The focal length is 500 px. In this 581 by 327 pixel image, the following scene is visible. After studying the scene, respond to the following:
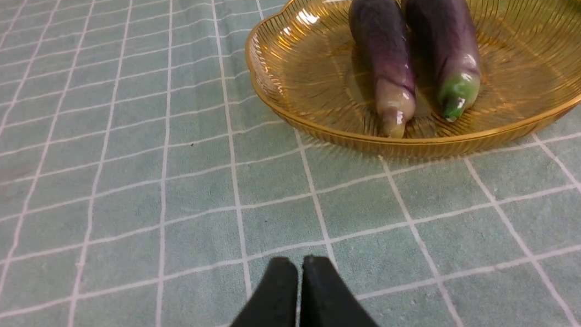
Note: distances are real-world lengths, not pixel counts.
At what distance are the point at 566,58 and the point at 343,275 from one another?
23.5 centimetres

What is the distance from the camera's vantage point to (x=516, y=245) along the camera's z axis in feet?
0.849

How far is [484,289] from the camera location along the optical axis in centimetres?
24.3

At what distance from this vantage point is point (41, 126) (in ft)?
1.361

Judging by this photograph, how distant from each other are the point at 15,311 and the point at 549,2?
0.422 m

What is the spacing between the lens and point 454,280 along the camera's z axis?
24.8 centimetres

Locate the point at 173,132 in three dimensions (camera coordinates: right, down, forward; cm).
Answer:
(-9.0, -2.4, 38.1)

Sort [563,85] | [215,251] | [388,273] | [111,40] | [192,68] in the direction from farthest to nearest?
[111,40] → [192,68] → [563,85] → [215,251] → [388,273]

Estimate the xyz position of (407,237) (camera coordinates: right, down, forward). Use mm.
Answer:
(64, 41, 273)

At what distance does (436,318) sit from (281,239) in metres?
0.094

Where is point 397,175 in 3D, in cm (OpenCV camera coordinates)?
(6.7, 0.7, 31.0)

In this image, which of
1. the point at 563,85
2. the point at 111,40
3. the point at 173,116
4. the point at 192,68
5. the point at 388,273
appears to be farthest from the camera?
the point at 111,40

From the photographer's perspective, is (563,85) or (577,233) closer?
(577,233)

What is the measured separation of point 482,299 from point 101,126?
1.012 ft

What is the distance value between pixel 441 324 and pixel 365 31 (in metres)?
0.229

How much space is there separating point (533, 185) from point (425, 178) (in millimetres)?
60

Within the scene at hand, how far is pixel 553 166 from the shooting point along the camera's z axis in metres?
0.296

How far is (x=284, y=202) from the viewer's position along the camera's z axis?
0.306 m

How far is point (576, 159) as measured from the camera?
0.299 meters

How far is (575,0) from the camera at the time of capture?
0.365 metres

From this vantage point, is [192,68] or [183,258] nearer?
[183,258]

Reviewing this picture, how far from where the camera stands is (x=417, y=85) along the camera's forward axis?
1.219 feet

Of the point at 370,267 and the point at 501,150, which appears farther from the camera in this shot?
the point at 501,150
